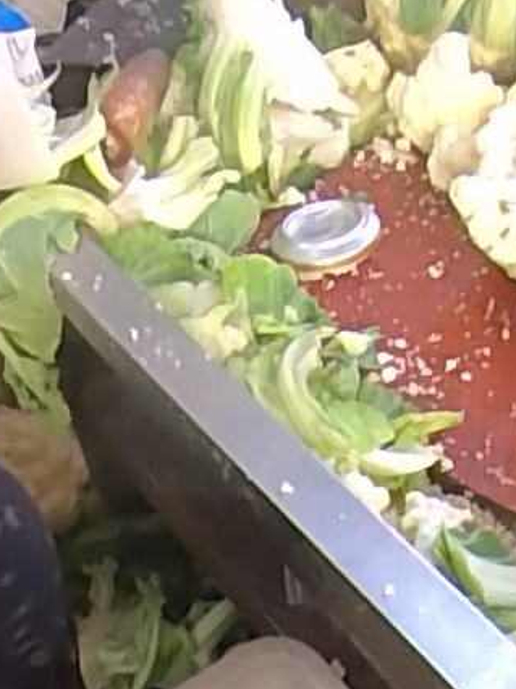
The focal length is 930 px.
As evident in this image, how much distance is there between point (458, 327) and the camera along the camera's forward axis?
0.52 meters

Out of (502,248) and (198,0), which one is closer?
(502,248)

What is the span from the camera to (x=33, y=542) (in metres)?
0.40

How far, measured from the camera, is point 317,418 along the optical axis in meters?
0.45

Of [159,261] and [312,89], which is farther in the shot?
[312,89]

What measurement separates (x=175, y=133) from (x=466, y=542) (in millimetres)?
335

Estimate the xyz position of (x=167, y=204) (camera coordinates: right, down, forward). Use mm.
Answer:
(-55, -82, 605)

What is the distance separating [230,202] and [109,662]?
42.4 cm

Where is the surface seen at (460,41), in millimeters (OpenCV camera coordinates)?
(124, -180, 610)

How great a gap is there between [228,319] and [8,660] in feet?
0.64

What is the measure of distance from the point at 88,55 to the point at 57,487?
39.1 cm

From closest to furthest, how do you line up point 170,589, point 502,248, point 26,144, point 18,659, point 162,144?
point 18,659 < point 502,248 < point 26,144 < point 162,144 < point 170,589

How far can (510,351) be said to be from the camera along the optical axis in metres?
0.50

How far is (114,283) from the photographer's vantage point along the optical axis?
507mm

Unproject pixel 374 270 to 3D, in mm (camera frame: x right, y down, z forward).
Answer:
(67, -40, 550)

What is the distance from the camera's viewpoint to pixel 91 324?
1.633ft

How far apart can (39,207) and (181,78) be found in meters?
0.14

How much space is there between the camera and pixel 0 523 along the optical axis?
0.38 meters

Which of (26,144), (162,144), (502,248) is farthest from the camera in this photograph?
(162,144)

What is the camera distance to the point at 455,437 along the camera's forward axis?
44.7 centimetres

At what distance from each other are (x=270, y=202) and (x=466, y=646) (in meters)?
0.36

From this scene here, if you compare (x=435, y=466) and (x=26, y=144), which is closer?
(x=435, y=466)

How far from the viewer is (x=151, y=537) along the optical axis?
85.1 centimetres
